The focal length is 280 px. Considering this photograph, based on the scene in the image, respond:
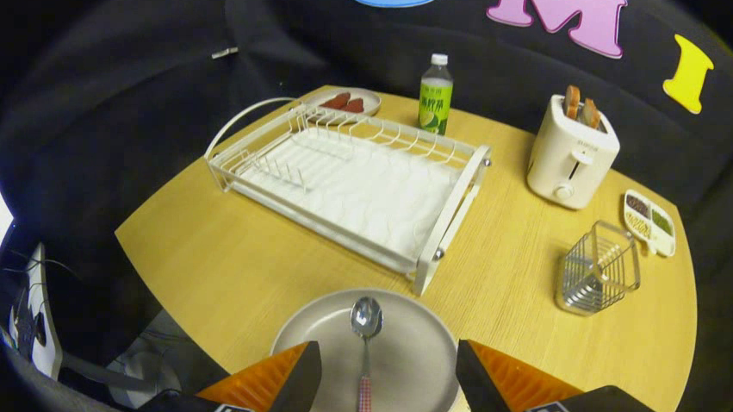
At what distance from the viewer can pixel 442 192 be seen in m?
0.414

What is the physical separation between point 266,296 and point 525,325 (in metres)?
0.314

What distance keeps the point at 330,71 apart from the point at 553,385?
1004 mm

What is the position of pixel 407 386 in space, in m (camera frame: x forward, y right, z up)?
(0.217, 0.036, -0.198)

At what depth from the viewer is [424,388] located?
8.36 inches

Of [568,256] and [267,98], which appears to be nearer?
[568,256]

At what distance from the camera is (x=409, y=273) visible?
31.3cm

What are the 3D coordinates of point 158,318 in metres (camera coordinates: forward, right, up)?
(0.947, -1.001, -0.545)

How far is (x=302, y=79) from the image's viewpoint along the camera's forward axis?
919 millimetres

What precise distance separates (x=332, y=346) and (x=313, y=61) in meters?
0.954

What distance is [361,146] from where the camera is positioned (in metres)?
0.522

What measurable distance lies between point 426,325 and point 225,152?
0.432 meters

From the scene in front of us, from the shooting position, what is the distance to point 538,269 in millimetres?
313

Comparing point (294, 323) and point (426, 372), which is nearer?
point (426, 372)

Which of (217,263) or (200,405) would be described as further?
(217,263)

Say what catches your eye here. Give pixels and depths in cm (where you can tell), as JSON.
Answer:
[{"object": "spoon", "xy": [366, 365], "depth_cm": 23.8}, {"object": "basket", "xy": [599, 268]}, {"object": "dish rack", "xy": [350, 185], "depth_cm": 44.2}, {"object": "divided tray", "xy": [649, 221]}, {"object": "small dish", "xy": [348, 101], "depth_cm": 69.3}, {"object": "white toaster", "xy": [571, 150], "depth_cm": 32.7}]

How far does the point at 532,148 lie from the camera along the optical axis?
0.531m

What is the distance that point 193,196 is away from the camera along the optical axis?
0.477 metres
